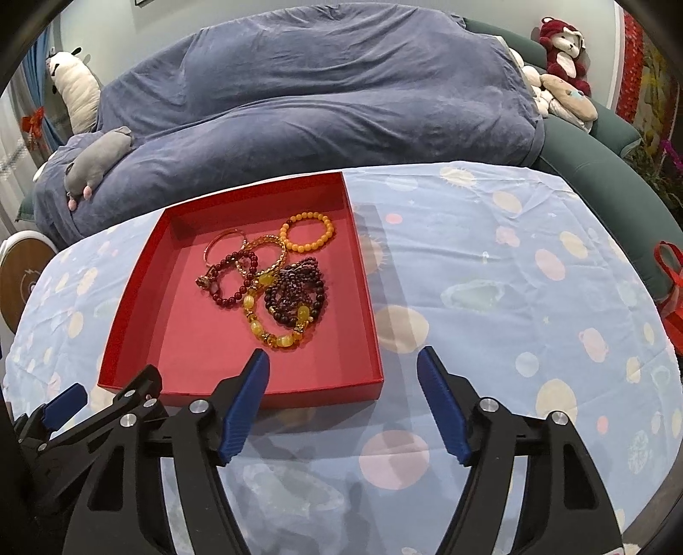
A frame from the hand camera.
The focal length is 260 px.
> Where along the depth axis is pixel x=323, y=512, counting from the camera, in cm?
13.4
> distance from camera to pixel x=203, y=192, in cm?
72.8
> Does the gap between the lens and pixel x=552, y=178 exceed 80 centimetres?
nope
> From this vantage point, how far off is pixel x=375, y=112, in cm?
70.2
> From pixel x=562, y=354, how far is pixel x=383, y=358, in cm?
17.7
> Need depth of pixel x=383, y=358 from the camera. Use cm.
20.2
